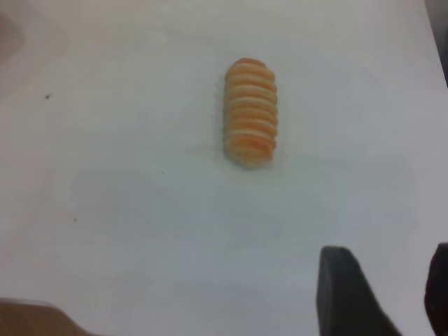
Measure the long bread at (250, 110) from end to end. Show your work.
Real span ~ 14.1 cm
Endpoints: (250, 58), (250, 169)
Apparent span = 169 - 58 = 111 px
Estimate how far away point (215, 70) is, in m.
0.566
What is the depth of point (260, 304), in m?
0.415
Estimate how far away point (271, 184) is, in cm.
48.4
